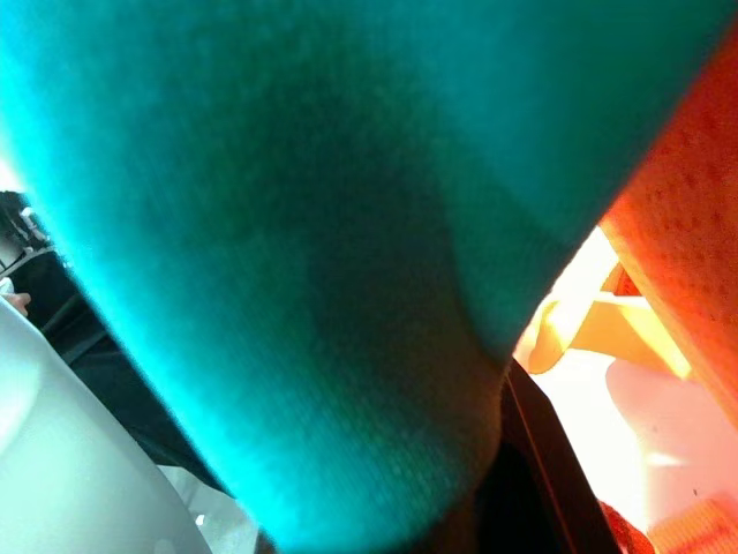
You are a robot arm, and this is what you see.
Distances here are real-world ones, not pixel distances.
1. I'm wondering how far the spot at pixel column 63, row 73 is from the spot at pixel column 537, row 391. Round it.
3 in
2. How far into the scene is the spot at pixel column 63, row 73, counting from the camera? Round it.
2 in
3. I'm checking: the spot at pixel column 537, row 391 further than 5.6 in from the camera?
no
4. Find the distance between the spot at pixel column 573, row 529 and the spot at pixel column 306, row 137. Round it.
2 in
